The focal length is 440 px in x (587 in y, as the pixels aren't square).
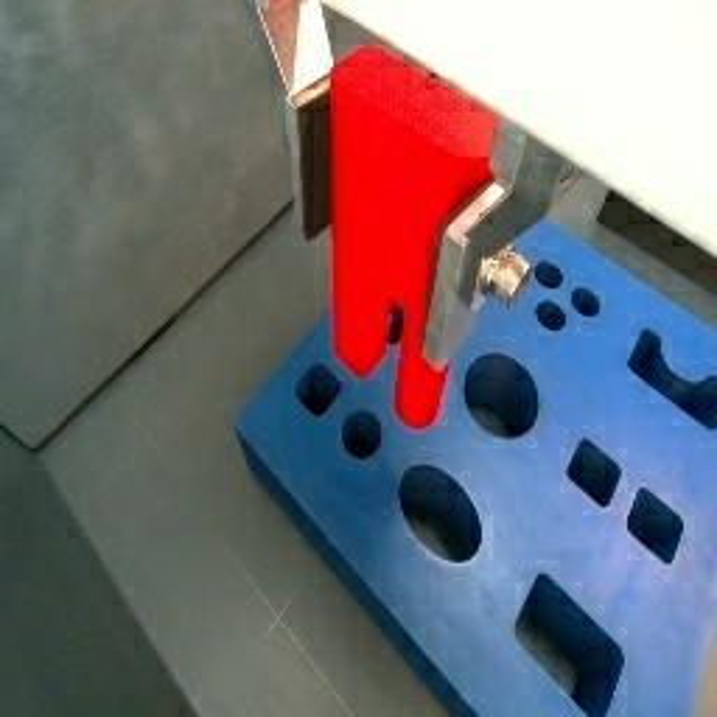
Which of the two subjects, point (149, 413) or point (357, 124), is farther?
point (149, 413)

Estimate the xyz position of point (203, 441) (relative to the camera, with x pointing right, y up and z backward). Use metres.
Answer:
(-0.099, -0.040, -0.294)

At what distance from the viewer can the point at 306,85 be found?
132 millimetres

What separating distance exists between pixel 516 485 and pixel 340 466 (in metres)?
0.092

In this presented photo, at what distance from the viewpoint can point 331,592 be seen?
25.2 cm

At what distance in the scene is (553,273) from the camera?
0.977 ft

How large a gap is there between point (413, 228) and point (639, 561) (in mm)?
176

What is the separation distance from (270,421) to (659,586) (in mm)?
202

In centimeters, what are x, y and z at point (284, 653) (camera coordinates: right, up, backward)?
(-3.6, -12.0, -23.9)

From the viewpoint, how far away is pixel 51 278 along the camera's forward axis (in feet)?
0.950

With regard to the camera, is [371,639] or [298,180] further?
[371,639]

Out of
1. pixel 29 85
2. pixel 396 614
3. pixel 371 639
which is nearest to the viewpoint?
pixel 396 614

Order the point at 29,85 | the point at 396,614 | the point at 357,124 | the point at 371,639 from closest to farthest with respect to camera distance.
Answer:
the point at 357,124
the point at 396,614
the point at 371,639
the point at 29,85

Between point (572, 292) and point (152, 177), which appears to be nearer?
point (572, 292)

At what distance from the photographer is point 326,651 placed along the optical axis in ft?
0.784

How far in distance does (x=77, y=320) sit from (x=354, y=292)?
0.748 ft

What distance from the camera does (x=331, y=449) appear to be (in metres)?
0.237

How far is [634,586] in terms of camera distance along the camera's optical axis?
0.205 meters

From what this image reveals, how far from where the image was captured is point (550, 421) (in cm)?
24.3

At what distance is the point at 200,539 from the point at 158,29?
274mm

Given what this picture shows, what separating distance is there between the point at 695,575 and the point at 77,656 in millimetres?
284

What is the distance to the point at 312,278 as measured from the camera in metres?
0.356

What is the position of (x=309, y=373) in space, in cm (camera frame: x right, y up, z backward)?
(-2.4, -0.6, -26.3)
